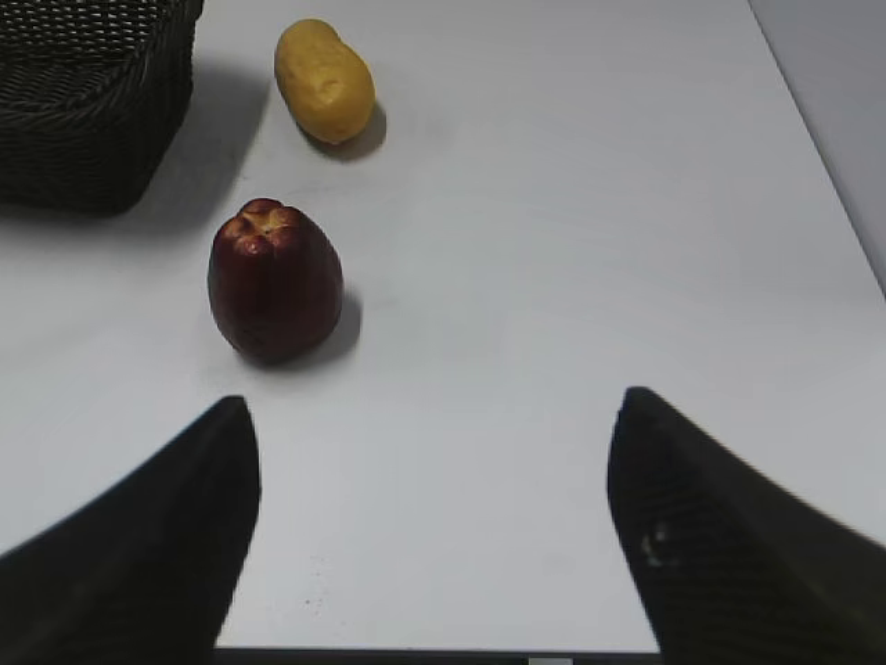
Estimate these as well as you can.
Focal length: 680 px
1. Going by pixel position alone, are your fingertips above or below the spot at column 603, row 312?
below
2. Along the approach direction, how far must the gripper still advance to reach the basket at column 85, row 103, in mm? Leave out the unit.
266
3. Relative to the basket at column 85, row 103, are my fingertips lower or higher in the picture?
lower
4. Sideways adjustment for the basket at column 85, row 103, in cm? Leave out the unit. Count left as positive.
+17.5
